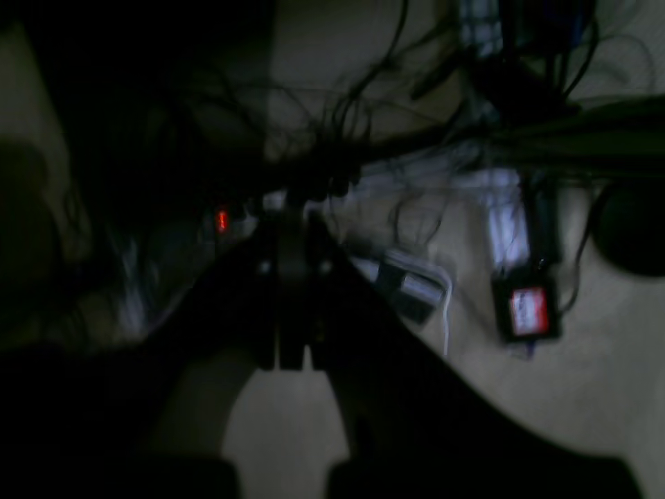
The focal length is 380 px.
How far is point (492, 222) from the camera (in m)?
0.70
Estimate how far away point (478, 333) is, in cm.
79.7
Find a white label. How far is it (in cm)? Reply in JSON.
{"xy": [528, 299], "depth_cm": 69.2}
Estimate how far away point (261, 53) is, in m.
0.78
